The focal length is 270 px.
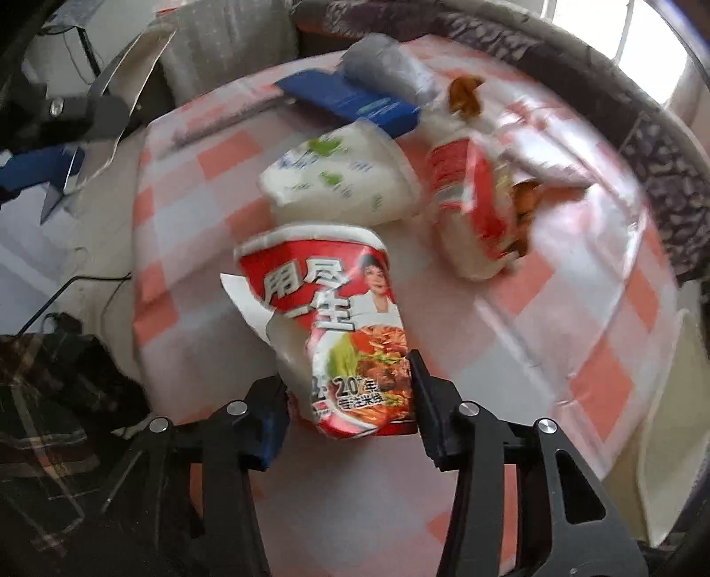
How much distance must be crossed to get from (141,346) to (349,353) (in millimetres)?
149

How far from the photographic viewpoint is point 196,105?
0.953 feet

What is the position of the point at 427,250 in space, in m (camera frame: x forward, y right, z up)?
(0.162, 0.044, 0.025)

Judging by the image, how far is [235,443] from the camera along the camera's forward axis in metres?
0.061

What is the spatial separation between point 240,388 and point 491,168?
0.190m

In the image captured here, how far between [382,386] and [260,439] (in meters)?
0.043

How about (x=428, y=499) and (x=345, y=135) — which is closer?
(x=428, y=499)

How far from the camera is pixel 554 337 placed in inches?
5.32

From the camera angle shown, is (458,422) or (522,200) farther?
(522,200)

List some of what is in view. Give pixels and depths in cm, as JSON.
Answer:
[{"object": "red noodle cup", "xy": [341, 329], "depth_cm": 9.1}]

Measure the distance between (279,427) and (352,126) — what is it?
0.178 m

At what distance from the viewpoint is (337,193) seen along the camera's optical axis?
0.463ft

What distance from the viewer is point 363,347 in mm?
91

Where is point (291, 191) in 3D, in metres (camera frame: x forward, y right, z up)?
(0.139, -0.035, 0.054)

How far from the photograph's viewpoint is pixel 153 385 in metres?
0.128

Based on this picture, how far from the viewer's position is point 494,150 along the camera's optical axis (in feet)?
0.539

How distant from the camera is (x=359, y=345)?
3.59 inches

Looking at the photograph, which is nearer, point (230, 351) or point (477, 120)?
point (230, 351)
